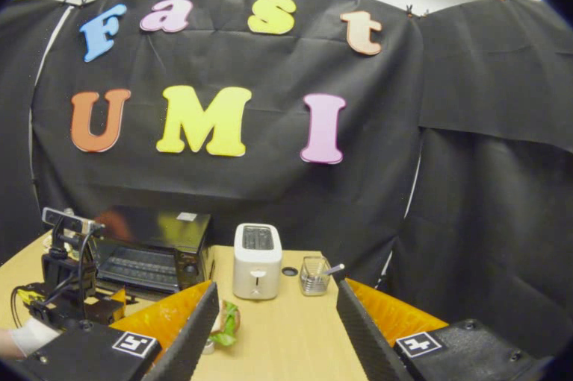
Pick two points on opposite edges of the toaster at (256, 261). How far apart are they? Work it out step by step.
True size: about 11.7 cm
Edges: (234, 261), (281, 262)
Size in the image = sqrt((281 - 234)^2 + (262 - 261)^2) = 47 px
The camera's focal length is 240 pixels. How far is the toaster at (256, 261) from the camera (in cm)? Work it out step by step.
Distance from the camera = focal length * true size / size in the image = 240 * 11.7 / 47 = 59.7 cm
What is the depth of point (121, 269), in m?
0.57
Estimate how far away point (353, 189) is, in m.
0.97
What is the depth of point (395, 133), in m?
0.92
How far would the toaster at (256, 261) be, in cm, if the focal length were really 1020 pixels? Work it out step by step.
Distance from the camera = focal length * true size / size in the image = 1020 * 11.7 / 47 = 253.9 cm
